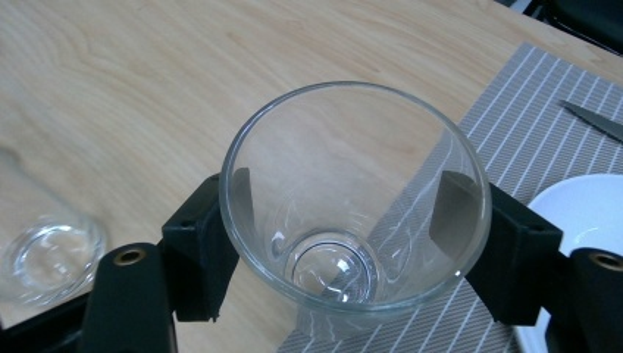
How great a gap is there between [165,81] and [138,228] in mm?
138

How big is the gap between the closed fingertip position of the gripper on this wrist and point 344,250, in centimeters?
6.6

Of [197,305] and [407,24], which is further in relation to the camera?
[407,24]

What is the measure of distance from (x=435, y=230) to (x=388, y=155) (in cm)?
2.7

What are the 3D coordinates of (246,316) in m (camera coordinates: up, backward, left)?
(-0.084, -0.191, 0.039)

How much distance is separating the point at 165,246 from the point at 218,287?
17mm

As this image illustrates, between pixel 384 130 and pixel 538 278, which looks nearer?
pixel 538 278

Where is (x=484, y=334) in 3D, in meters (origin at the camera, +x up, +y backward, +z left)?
(-0.096, -0.191, -0.104)

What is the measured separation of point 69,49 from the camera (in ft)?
0.979

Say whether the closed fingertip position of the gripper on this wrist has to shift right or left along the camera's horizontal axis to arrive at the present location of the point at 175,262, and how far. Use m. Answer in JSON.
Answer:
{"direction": "left", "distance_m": 0.039}

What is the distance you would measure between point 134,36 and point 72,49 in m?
0.056

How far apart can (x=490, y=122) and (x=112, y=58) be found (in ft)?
1.134

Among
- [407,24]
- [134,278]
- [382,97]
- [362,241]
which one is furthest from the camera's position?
[407,24]

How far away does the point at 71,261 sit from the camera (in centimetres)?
20.0

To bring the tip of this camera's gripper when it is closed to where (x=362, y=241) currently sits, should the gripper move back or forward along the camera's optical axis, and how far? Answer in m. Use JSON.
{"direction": "forward", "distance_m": 0.053}

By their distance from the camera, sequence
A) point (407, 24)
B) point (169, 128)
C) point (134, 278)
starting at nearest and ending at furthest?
point (134, 278)
point (169, 128)
point (407, 24)

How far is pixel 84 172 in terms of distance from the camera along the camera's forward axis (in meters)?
0.233

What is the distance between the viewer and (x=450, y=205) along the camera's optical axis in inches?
3.46

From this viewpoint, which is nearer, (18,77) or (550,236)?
(550,236)

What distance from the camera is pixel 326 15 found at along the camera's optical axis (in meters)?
0.340

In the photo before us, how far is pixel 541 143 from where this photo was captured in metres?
0.265

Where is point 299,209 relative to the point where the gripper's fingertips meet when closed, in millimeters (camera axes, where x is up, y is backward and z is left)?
(-8, -32, 14)

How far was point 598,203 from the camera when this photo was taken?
0.743ft

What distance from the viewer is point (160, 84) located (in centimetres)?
28.1

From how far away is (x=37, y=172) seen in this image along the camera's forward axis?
23.2cm

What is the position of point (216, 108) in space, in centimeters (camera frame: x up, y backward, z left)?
(5.7, -26.9, 8.0)

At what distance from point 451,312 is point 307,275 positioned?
0.323 feet
